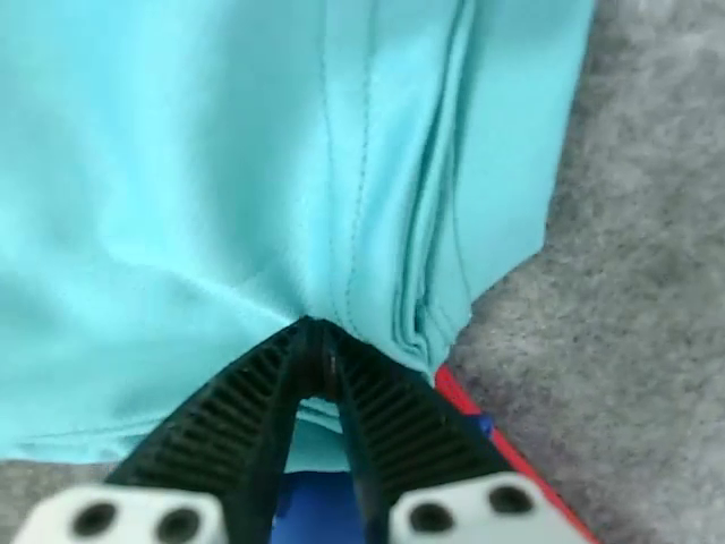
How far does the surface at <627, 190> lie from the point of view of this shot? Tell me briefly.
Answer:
10.8 centimeters from the camera.
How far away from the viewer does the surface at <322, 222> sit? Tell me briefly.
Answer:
That's 11.7 centimeters.
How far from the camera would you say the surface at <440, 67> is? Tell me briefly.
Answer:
10.0 centimeters or so.
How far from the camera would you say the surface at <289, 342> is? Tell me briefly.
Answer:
The camera is 11.6 centimeters from the surface at <289, 342>.
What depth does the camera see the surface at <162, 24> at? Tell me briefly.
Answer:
Maybe 9.9 centimeters.
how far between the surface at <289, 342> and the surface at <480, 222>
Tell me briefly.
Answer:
I'd say 5.0 centimeters.
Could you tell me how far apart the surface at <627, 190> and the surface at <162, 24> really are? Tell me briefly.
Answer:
They're about 9.9 centimeters apart.
